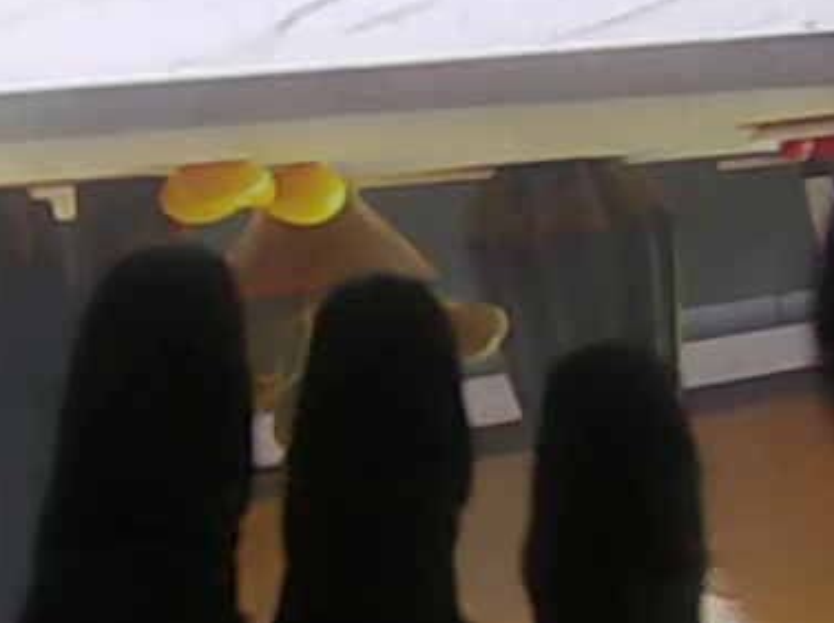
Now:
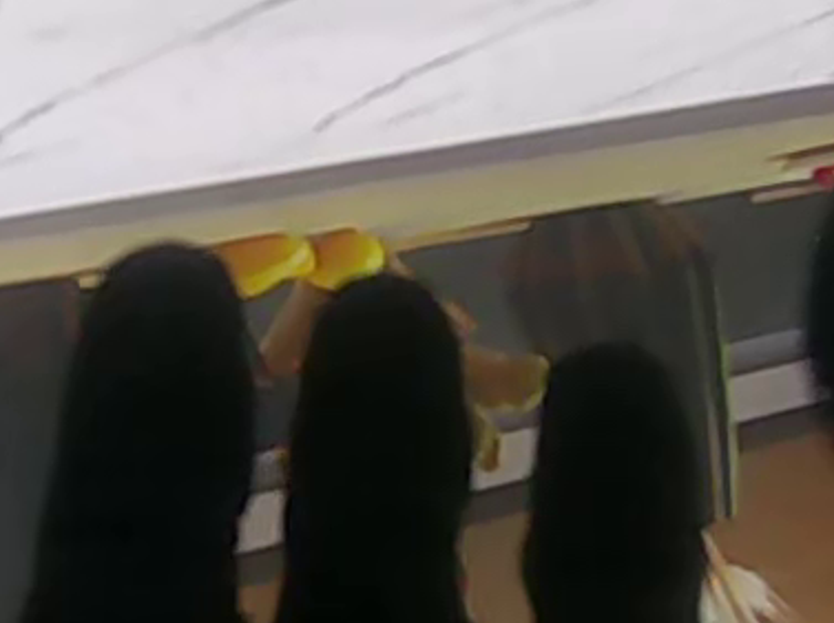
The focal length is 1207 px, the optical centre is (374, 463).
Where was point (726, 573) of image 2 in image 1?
hidden
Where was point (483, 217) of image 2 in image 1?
[448, 161]
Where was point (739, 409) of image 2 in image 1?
[691, 375]
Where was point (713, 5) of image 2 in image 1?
out of view
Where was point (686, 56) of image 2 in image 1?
out of view
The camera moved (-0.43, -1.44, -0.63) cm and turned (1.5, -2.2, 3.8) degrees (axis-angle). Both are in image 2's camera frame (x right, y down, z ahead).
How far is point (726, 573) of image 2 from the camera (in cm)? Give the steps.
In image 1: hidden, so can't triangulate
Depth by eye ~ 67.8 cm
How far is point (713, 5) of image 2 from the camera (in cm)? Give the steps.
In image 1: out of view, so can't triangulate
Depth by eye ~ 29.6 cm
